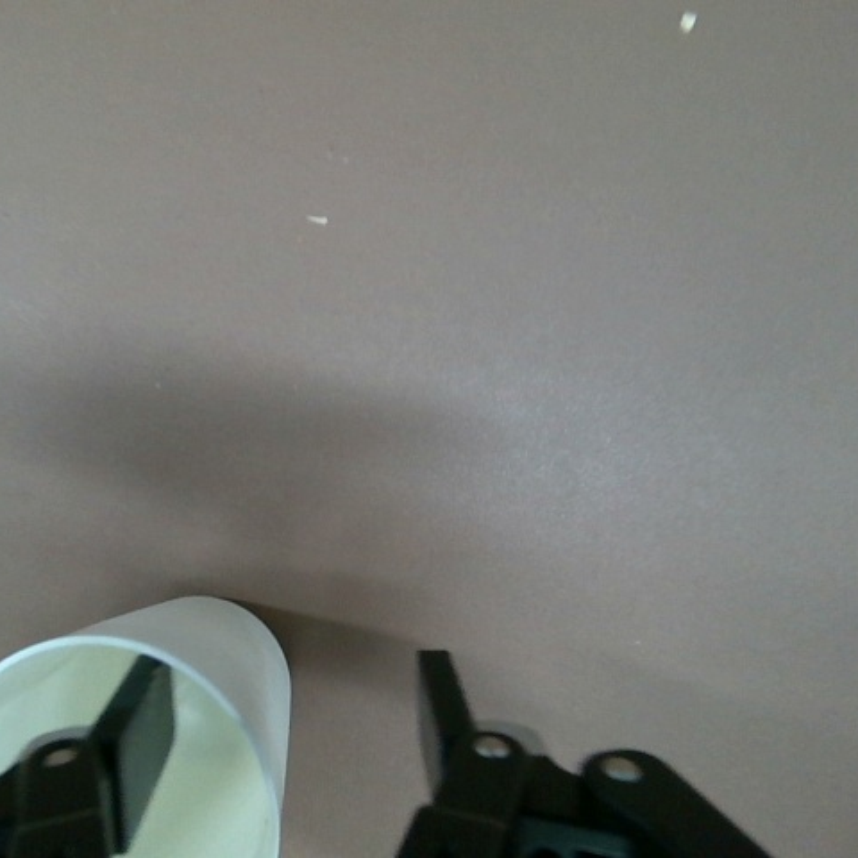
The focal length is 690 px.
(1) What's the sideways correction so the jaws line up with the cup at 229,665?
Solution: left 1.4 centimetres
